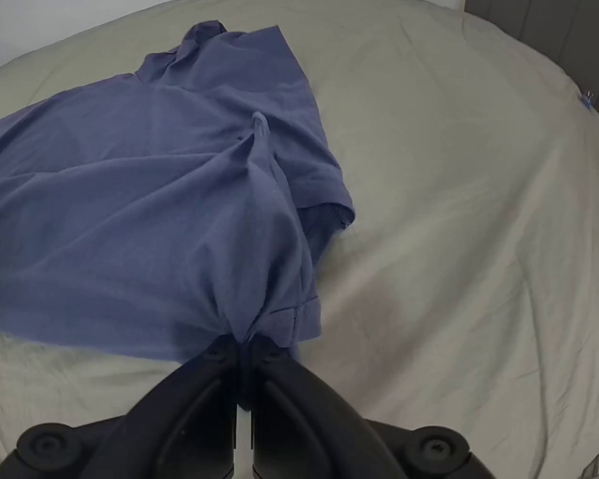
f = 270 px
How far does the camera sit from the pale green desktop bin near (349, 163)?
No pale green desktop bin in this image
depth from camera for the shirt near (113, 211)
15.2 centimeters
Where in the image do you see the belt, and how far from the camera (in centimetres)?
Not in view
